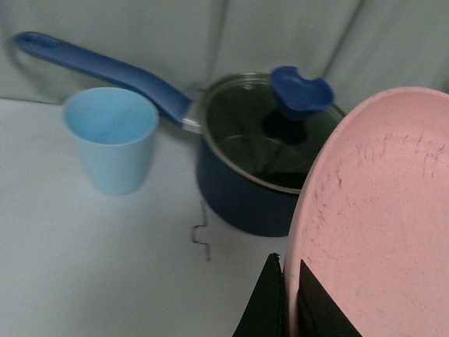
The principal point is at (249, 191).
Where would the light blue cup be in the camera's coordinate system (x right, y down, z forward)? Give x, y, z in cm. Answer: (-13.7, -6.9, 30.9)
